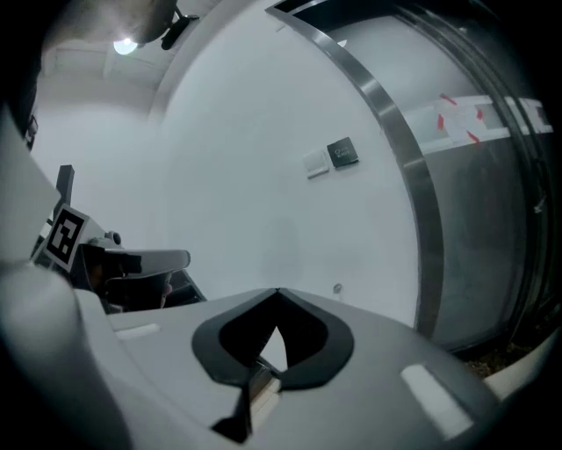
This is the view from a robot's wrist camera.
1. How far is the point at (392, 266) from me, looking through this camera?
34.2cm
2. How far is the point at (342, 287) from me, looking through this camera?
43.4cm
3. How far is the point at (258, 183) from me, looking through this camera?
58.7cm
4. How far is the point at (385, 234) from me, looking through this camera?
35.0cm
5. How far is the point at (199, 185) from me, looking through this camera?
85.7cm
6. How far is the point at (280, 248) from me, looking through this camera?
56.0cm
